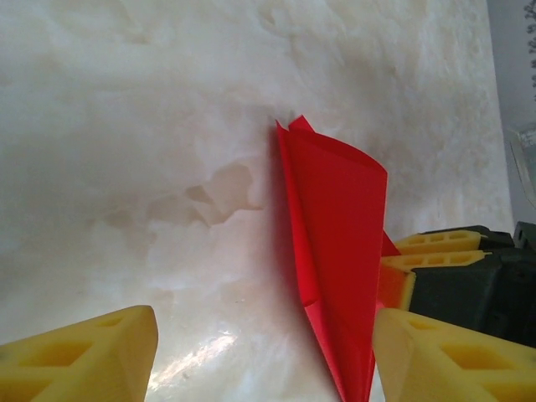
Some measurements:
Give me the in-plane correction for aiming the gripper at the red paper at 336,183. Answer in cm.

Adjust 3 cm to the right and 1 cm up.

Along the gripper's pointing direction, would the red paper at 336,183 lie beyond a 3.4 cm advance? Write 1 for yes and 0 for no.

1

